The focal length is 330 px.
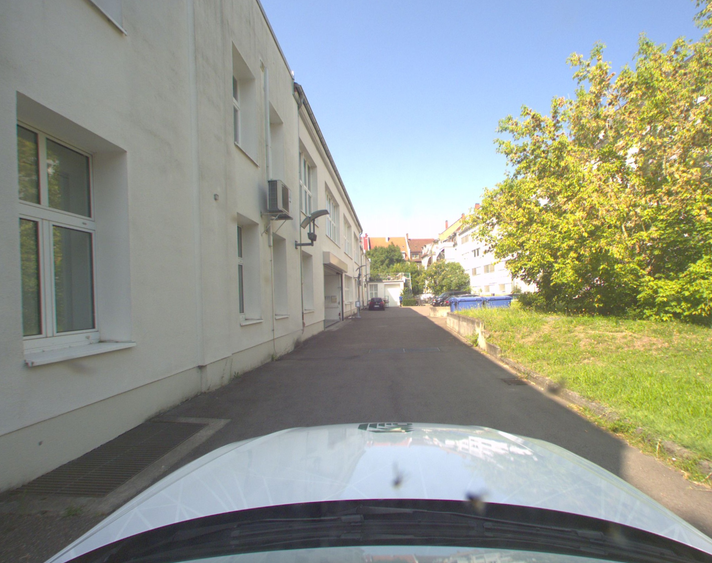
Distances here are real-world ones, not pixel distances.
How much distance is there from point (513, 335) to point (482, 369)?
227 centimetres

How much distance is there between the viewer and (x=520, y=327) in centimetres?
862

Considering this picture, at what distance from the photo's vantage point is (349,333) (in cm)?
1422

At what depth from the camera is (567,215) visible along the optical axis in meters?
8.75

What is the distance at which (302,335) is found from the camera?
12.2 metres

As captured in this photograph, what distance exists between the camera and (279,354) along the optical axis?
30.2 ft

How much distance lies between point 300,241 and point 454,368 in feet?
23.7

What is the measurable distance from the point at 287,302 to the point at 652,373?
339 inches

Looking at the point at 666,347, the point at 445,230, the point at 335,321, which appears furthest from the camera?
the point at 445,230

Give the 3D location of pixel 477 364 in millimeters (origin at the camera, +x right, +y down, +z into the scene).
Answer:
(2783, 1861, 7282)

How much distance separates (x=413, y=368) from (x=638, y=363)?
4.11 meters

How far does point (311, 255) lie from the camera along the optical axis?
1416 centimetres

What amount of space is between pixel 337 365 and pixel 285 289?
346 centimetres

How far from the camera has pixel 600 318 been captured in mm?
8252

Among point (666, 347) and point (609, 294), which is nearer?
point (666, 347)

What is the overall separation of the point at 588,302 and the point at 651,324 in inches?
94.5

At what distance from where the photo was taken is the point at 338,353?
31.3 feet

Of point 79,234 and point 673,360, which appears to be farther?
point 673,360

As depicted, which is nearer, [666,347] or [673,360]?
[673,360]

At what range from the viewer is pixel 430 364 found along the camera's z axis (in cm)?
747

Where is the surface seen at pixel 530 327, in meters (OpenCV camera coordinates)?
(4.71, 1.21, 8.53)

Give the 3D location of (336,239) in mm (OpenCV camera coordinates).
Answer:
(-1190, -2683, 21923)

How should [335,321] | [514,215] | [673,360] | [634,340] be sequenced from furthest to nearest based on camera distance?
[335,321], [514,215], [634,340], [673,360]
